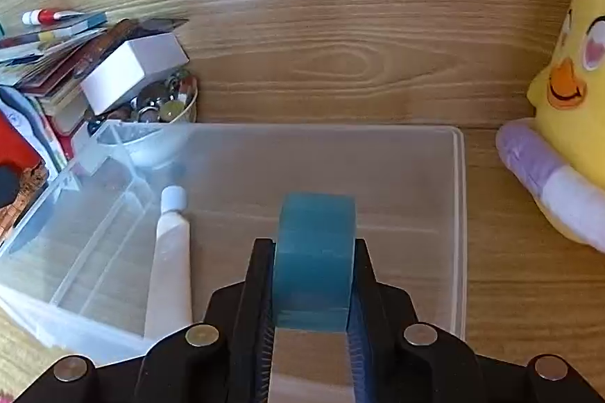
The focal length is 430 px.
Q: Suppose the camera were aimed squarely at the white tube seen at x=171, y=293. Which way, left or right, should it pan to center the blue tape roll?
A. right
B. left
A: A. right
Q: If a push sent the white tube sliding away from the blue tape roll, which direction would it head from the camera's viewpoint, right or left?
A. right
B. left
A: B. left
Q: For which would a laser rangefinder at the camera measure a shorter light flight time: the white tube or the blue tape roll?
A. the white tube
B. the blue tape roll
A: B. the blue tape roll
